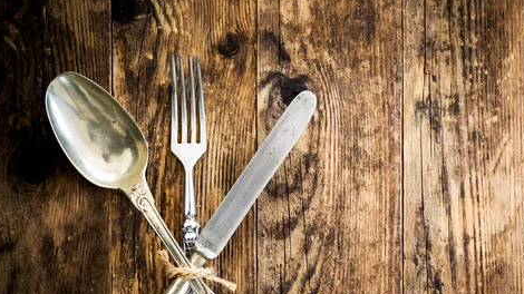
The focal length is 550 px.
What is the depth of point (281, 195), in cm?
35.1
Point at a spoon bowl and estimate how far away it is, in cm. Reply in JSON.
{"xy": [96, 133], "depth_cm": 33.0}
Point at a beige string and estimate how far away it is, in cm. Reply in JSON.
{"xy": [192, 273], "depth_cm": 31.5}
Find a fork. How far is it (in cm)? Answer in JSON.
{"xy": [191, 223], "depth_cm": 32.9}
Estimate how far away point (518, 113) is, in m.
0.36
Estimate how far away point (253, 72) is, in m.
0.35
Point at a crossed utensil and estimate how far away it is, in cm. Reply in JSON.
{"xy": [125, 172], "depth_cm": 33.1}
